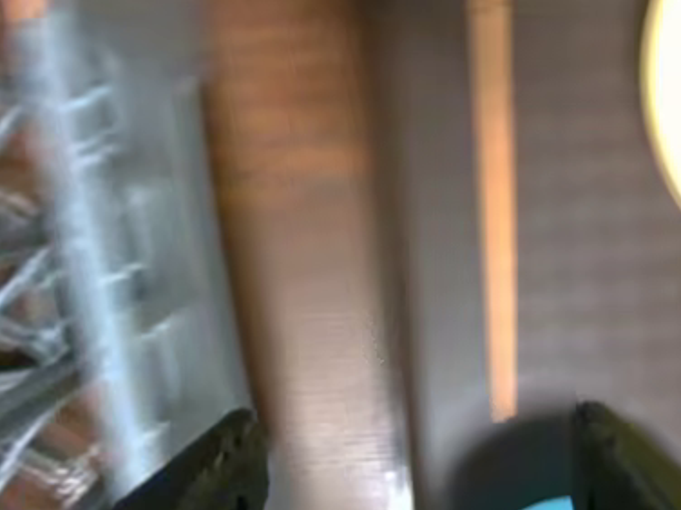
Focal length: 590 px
Input: With respect to the gripper, is the rack at (95,228) located on the left or on the right?
Output: Left for the rack at (95,228).
Input: What advance is still needed to bring the fingertips level with the rack at (95,228), in inches?
Output: Around 2.1 inches forward.
